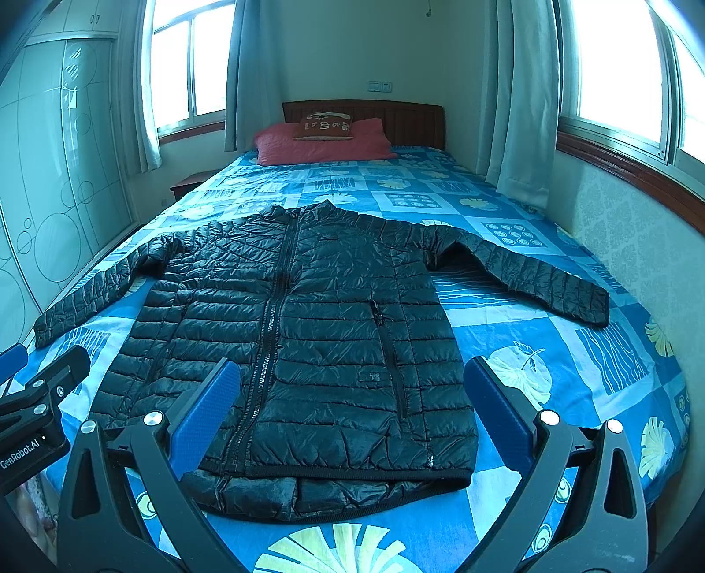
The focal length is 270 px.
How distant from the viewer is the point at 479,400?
9.3cm

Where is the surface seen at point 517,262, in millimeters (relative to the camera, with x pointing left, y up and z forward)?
(-361, 50, 515)

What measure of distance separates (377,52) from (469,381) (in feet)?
7.18

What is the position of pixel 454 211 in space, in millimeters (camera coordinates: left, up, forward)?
(-318, 230, 789)

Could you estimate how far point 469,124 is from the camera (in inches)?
51.02

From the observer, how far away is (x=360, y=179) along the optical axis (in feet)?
3.47

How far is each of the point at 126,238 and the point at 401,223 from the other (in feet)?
8.26

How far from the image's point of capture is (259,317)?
38.2 centimetres

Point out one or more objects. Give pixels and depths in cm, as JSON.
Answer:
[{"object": "black quilted puffer jacket", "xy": [309, 318], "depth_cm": 38.9}, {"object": "red pillow", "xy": [322, 146], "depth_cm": 143.8}, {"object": "blue patterned bedspread", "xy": [551, 344], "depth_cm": 35.1}]

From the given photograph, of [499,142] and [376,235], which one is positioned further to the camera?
[499,142]

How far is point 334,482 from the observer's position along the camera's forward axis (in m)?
0.20

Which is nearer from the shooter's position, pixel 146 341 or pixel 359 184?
pixel 146 341

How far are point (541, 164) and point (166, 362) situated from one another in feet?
3.48

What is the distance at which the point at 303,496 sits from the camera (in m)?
0.18

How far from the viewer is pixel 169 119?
1.66 meters

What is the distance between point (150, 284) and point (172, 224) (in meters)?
0.40

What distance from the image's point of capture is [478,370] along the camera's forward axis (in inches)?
3.82

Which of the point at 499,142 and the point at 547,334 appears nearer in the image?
the point at 547,334
